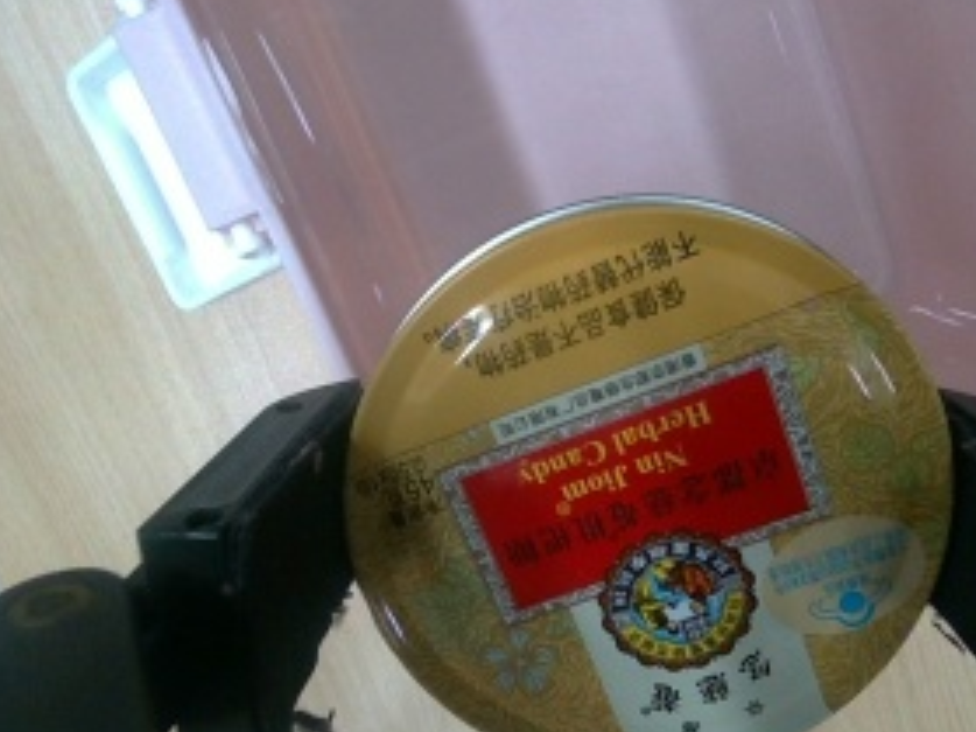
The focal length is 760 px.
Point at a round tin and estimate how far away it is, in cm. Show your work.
Pixel: (648, 474)
Edge pixels: (439, 698), (854, 282)
Apparent size = √((854 − 439)² + (698 − 282)²) = 588 px
Actual size ≈ 6.3 cm
Distance from the camera = focal length × actual size ÷ apparent size = 760 × 6.3 ÷ 588 = 8.1 cm
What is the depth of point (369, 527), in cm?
8.3
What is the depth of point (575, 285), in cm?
7.6
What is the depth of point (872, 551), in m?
0.082
